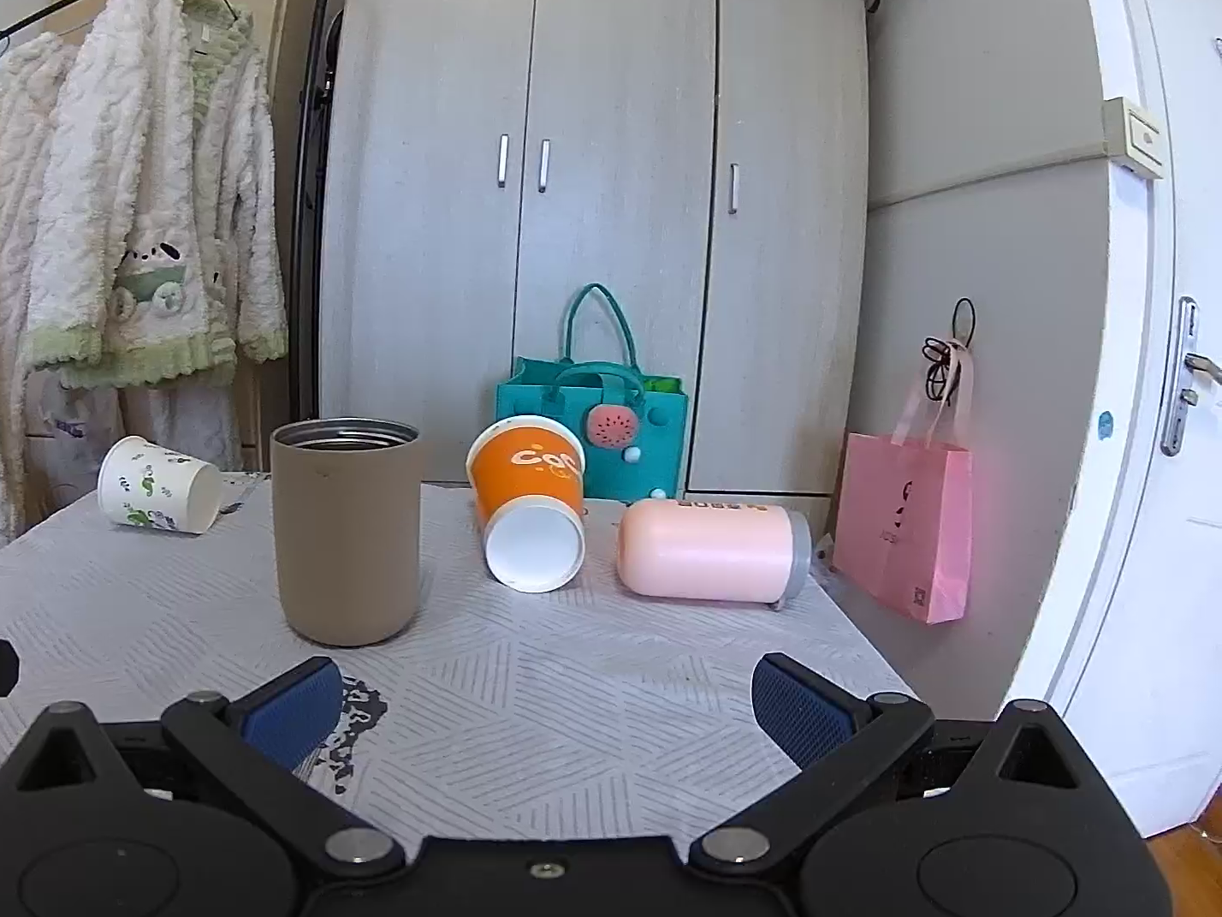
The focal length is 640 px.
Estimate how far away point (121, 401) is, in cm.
119.4
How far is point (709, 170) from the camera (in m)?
1.035
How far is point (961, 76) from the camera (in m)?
0.721
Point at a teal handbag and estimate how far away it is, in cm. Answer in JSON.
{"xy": [625, 417], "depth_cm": 94.4}
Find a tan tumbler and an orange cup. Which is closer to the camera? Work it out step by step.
Tan tumbler: pixel (345, 479), depth ≈ 27.3 cm
Orange cup: pixel (525, 467), depth ≈ 40.9 cm
Compare the depths: 27.3 < 40.9
Closer: tan tumbler
